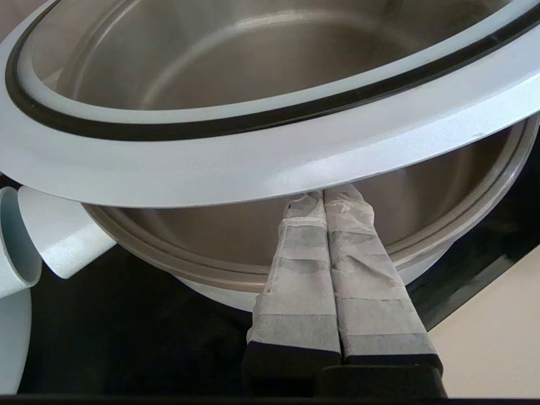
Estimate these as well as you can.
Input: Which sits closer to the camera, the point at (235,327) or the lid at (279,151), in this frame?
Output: The lid at (279,151)
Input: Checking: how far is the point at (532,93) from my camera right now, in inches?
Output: Roughly 3.7 in
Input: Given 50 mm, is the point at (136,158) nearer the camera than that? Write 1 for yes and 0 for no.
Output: 0
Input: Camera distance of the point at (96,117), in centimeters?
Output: Roughly 13.0 cm
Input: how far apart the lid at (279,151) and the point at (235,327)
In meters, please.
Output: Roughly 0.214 m
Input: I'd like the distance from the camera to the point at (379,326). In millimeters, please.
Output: Roughly 78 mm
